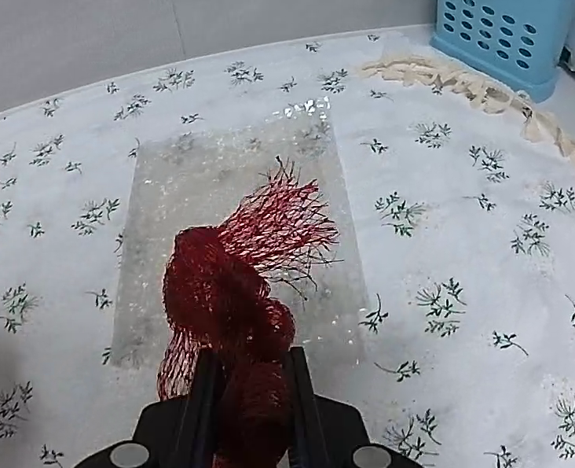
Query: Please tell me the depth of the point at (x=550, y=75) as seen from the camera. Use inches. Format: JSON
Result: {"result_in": 18}
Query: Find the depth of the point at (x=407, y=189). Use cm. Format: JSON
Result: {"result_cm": 40}
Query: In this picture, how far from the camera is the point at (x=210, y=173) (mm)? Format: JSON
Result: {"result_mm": 421}
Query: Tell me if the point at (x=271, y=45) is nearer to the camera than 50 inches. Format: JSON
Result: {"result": true}
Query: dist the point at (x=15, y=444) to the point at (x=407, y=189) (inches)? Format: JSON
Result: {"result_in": 14}
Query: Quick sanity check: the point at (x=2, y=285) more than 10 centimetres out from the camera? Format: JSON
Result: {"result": true}
